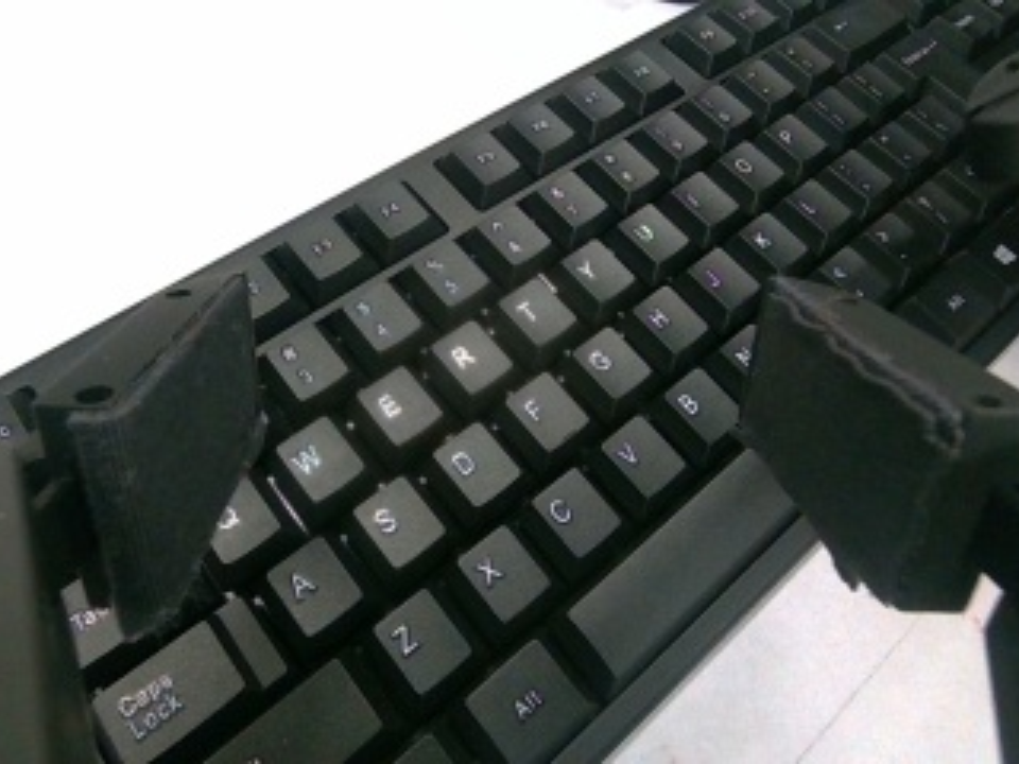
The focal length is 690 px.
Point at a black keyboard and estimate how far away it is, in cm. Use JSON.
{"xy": [507, 533], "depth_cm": 13.1}
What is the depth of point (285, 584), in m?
0.123
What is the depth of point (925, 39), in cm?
20.9
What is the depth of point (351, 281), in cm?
15.6
